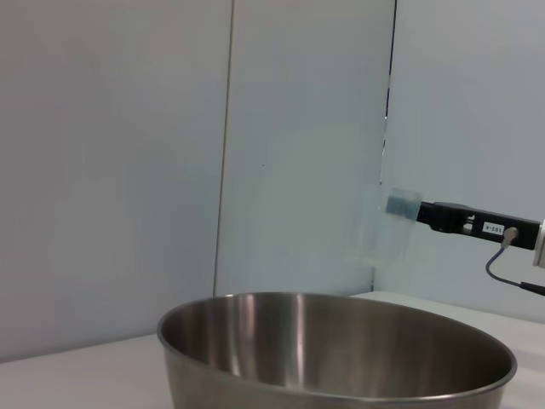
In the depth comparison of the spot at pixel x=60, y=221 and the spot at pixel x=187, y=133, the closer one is the spot at pixel x=60, y=221.
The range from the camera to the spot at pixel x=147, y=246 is 58.8 centimetres.
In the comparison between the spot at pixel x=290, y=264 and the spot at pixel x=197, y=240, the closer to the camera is the spot at pixel x=197, y=240.
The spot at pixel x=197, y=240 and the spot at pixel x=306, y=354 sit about 26.8 centimetres from each other.
